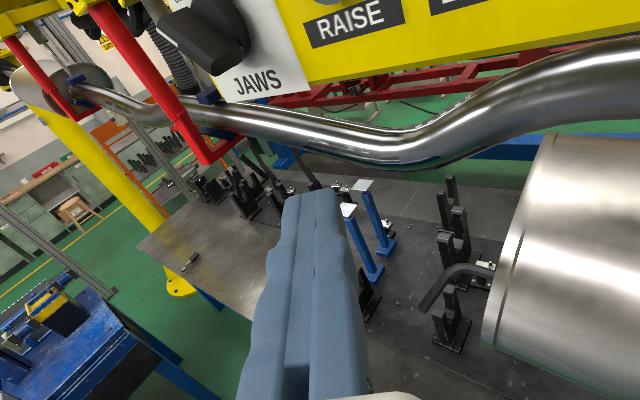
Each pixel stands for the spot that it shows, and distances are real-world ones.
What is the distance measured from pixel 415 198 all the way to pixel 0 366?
69.56 inches

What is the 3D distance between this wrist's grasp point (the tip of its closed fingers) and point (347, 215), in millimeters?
723

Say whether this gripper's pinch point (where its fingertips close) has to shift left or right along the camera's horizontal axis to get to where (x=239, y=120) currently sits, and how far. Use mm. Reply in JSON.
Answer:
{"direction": "left", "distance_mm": 114}

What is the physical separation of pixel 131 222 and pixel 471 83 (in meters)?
4.315

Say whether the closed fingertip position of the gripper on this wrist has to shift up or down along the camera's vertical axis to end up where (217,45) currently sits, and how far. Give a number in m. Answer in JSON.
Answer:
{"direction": "up", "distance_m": 0.086}

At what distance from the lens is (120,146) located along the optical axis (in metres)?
3.474

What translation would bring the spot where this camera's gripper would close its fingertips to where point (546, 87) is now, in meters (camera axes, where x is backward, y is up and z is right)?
(-0.071, 0.080, 0.154)

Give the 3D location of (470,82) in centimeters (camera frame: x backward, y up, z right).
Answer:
(-170.3, 64.2, 82.2)

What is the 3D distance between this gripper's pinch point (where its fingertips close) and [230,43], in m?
0.103

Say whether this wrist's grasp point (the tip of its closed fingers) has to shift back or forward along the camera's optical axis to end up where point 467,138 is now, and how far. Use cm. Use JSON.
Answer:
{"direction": "forward", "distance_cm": 12.4}

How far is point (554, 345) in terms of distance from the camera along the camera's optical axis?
0.706ft

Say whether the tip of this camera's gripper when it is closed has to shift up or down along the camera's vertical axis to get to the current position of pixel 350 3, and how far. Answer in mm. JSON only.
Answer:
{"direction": "up", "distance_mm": 86}

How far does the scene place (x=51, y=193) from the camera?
16.467 ft

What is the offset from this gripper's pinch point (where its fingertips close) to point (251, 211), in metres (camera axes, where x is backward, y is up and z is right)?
(-1.496, -0.055, -0.356)

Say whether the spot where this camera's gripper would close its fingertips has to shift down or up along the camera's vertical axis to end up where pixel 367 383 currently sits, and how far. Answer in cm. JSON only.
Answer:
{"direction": "down", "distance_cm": 3.2}

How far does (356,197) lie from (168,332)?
6.118 ft

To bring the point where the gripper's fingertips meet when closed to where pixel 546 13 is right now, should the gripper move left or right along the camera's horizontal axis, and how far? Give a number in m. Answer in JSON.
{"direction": "right", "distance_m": 0.072}

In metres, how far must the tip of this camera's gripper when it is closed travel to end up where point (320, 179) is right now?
1.558

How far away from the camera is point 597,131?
222.4 centimetres

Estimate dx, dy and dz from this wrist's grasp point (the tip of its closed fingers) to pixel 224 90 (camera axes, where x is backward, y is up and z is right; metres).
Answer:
(-0.085, 0.083, -0.065)
